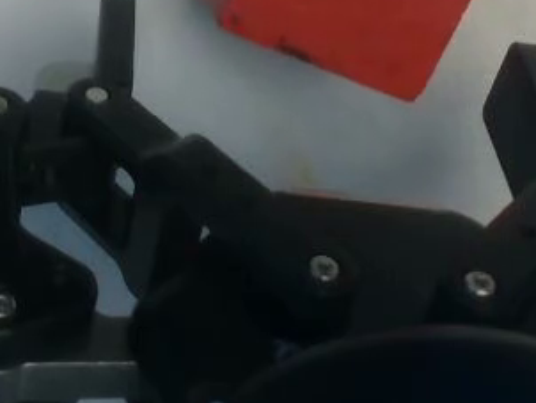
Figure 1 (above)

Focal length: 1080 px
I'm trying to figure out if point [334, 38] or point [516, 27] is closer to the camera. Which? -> point [334, 38]
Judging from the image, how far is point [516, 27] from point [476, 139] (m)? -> 0.032 metres
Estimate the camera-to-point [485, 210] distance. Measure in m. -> 0.311 metres
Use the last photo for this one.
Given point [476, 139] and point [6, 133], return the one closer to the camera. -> point [6, 133]
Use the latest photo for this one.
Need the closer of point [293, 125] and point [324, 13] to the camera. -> point [324, 13]
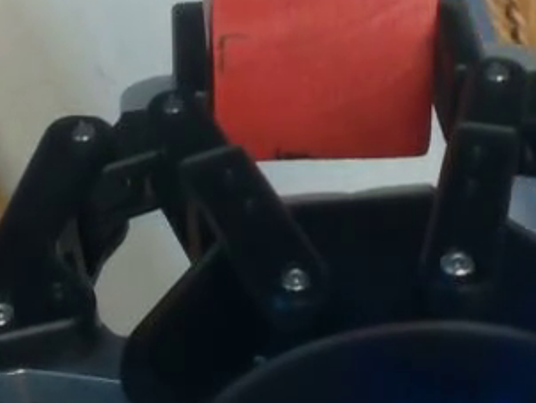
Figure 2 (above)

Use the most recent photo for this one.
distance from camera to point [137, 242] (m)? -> 0.575 metres
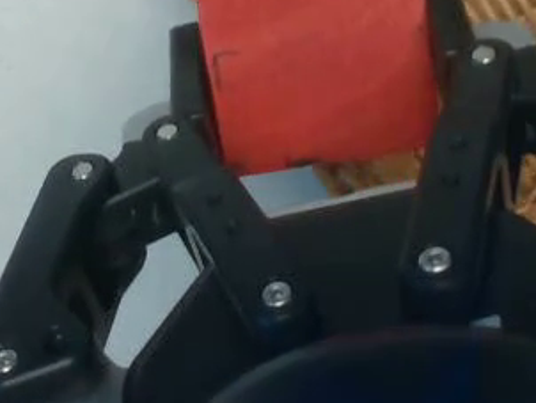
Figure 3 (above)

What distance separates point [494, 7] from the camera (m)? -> 0.387 metres
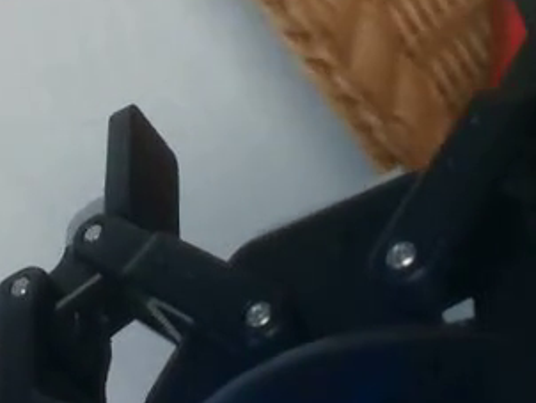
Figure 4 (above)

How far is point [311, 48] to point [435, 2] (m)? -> 0.067 metres
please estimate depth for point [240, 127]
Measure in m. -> 0.419 metres
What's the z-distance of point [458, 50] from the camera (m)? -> 0.393 metres
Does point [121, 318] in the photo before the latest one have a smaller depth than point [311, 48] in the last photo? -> no
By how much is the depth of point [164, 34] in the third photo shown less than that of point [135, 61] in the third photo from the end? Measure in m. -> 0.122 metres
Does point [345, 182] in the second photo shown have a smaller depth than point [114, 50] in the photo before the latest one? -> no
